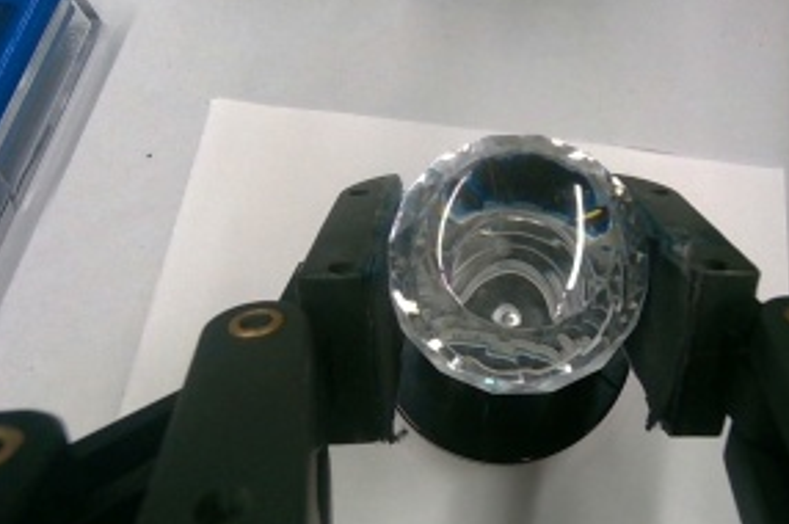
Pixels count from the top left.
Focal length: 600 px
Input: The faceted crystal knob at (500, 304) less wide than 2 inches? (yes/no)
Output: yes
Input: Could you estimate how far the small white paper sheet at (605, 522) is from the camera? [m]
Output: Around 0.126 metres.
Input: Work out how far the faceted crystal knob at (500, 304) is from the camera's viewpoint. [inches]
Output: The camera is 3.7 inches from the faceted crystal knob at (500, 304).
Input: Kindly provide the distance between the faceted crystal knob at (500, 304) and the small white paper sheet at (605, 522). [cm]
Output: Looks like 6.1 centimetres.
